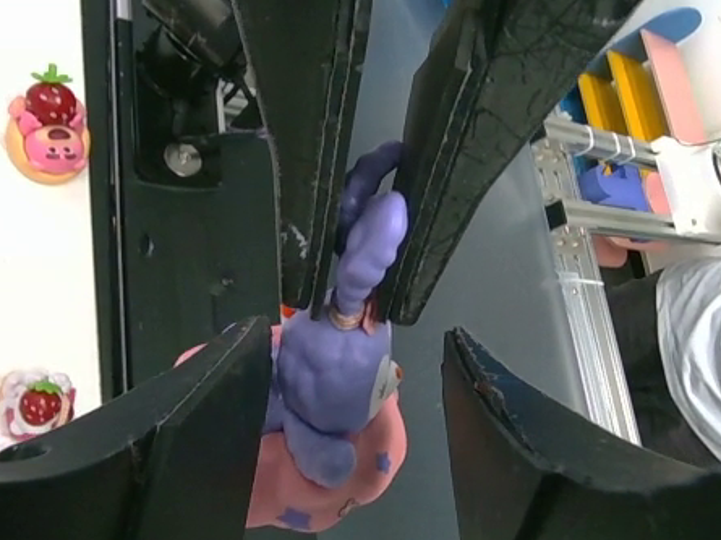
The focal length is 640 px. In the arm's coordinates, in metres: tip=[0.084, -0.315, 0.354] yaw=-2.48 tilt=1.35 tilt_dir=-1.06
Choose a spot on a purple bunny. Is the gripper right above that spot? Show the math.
Purple bunny: at (334, 368)
Spot straight below the gripper: (354, 336)
Offset right in the picture ≈ -0.010 m
Offset up in the picture ≈ -0.011 m
Picture right, in the arm's axes = (cos(yaw), sin(yaw)) = (cos(-2.48), sin(-2.48)) = (-0.789, -0.614)
Picture up, in the arm's axes = (-sin(yaw), cos(yaw)) = (0.614, -0.789)
Move = offset right × picture right + offset up × picture up = -0.010 × (-0.789, -0.614) + (-0.011) × (0.614, -0.789) = (0.001, 0.015) m
Target = tip + move = (0.084, -0.315) + (0.001, 0.015) = (0.085, -0.300) m
Distance to move = √(0.001² + 0.015²) = 0.015 m
Lined up (within 0.02 m)? 0.015 < 0.02, so yes
